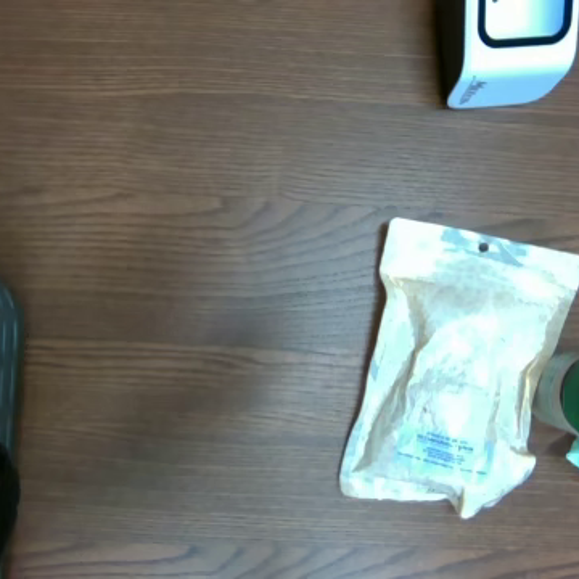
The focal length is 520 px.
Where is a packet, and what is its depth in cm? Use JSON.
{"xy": [480, 288], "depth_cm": 42.0}
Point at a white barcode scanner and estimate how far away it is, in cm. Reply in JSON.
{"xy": [509, 39], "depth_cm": 38.5}
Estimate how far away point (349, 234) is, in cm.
43.8
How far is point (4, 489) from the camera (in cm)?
8.8
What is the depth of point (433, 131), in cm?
44.7
